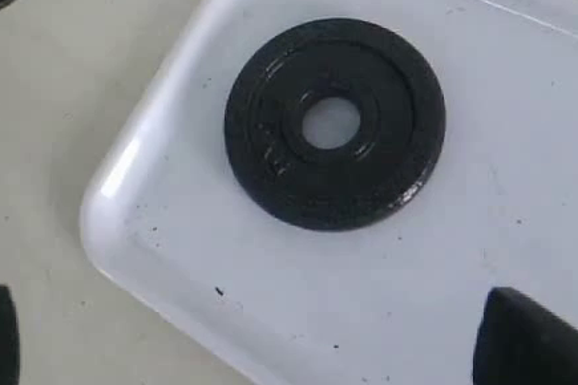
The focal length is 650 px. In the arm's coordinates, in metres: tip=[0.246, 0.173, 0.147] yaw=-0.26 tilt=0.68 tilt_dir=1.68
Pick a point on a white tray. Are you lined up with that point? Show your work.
White tray: at (548, 201)
Where the gripper would land if lowered straight down: (347, 336)
Error right in the picture ≈ 0.079 m
Error up in the picture ≈ 0.052 m
Picture right, in the arm's axes = (cos(yaw), sin(yaw)) = (cos(-0.26), sin(-0.26)) = (0.966, -0.257)
Picture up, in the arm's axes = (-sin(yaw), cos(yaw)) = (0.257, 0.966)
Move = error right × picture right + error up × picture up = 0.079 × (0.966, -0.257) + 0.052 × (0.257, 0.966) = (0.090, 0.030) m
Goal = tip + move = (0.246, 0.173) + (0.090, 0.030) = (0.336, 0.203) m
Distance to move = √(0.090² + 0.030²) = 0.095 m
Lined up (within 0.02 m)? 0.095 ≥ 0.02, so no
